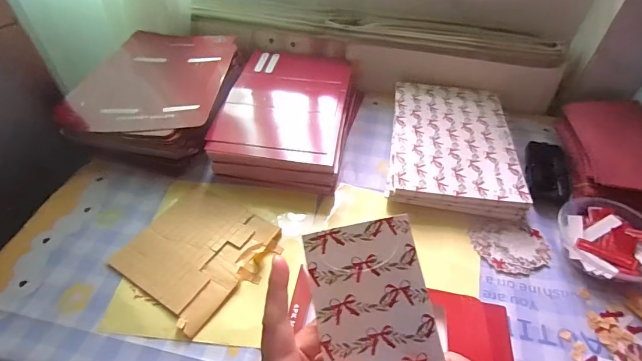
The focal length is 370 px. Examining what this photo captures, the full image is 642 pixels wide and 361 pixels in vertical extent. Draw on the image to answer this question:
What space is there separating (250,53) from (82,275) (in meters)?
0.46

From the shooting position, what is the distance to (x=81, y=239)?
470 mm

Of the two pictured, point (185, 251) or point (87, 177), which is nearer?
point (185, 251)

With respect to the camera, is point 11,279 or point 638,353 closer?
point 638,353

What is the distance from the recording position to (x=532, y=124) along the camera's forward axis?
2.114 feet

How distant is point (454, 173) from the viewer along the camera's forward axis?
1.674 ft

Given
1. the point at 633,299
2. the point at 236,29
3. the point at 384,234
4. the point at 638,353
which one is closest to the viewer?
the point at 384,234

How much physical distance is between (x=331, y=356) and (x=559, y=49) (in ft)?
2.04

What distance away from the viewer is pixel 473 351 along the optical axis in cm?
36.0

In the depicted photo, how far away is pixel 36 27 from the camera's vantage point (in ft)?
2.63

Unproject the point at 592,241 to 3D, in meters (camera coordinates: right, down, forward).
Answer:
(0.324, 0.073, 0.442)

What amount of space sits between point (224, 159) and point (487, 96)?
1.479ft

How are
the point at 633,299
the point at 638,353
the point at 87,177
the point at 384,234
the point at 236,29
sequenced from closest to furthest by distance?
the point at 384,234, the point at 638,353, the point at 633,299, the point at 87,177, the point at 236,29

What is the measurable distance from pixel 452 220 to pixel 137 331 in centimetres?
40.1

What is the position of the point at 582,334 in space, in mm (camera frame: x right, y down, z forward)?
(276, 163, 391)

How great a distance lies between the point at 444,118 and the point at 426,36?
0.18 m

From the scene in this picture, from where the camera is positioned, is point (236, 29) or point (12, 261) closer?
point (12, 261)

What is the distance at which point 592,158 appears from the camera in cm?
50.1

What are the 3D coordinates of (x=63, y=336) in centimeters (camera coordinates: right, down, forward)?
(-26.9, 16.3, 38.7)

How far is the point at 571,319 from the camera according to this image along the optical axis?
1.324 feet

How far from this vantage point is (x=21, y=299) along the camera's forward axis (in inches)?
16.22

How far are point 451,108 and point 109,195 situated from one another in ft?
1.77

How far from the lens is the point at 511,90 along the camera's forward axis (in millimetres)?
676
